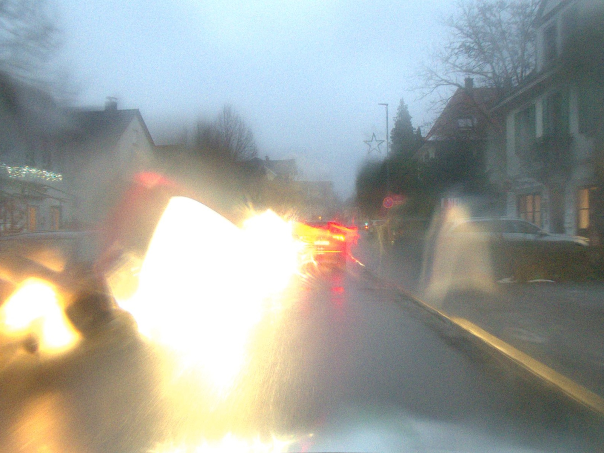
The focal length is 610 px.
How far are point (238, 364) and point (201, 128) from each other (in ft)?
140

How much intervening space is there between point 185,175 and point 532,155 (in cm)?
3033

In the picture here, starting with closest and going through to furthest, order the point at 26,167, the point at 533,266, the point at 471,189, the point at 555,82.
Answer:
1. the point at 533,266
2. the point at 555,82
3. the point at 26,167
4. the point at 471,189

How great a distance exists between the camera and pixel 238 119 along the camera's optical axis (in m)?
59.5

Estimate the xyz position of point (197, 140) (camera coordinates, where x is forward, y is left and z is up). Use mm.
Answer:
(48016, 8164, 6370)

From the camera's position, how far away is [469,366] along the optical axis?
6657 mm

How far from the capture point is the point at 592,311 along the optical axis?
916cm

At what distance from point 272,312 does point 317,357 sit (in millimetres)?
3796

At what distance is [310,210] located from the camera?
20930 millimetres

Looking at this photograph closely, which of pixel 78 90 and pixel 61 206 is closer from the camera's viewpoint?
pixel 78 90

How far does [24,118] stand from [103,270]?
5.97 m

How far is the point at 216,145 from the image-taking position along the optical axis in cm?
4761

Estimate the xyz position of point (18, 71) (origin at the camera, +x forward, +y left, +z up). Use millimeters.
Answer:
(11940, 5440, 2834)

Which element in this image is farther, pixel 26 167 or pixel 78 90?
pixel 26 167

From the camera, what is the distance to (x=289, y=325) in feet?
29.9

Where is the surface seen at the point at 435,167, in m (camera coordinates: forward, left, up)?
(36.04, -7.97, 3.38)

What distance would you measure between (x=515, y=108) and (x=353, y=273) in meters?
12.3

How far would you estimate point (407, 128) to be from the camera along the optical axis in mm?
75204

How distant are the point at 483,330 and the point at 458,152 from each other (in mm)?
29365

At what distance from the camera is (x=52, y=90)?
511 inches

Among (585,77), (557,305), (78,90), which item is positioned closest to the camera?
(557,305)

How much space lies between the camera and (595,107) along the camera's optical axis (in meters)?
18.9

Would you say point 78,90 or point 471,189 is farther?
point 471,189
